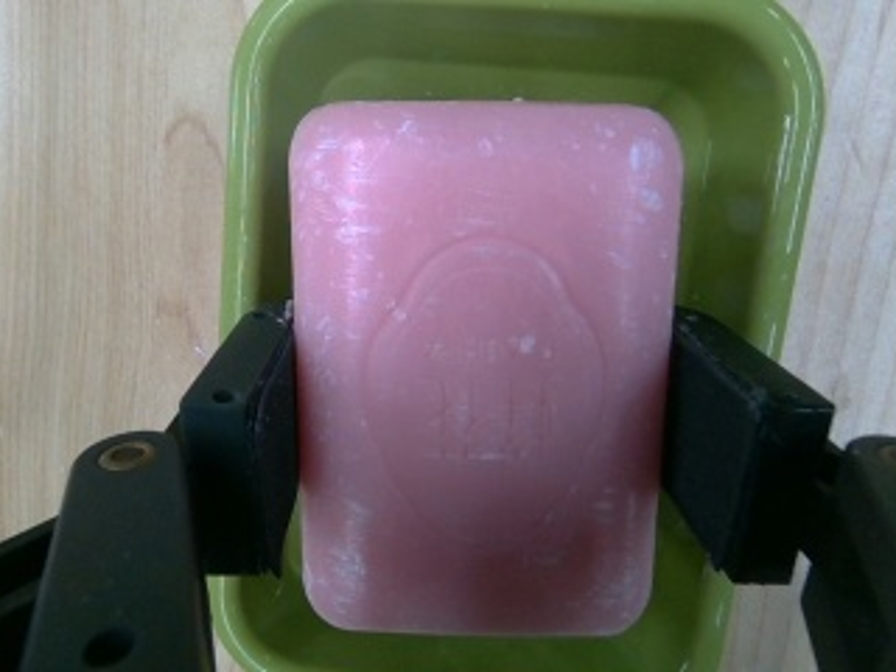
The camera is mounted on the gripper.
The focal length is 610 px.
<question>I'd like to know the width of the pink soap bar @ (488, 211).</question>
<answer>0.049 m</answer>
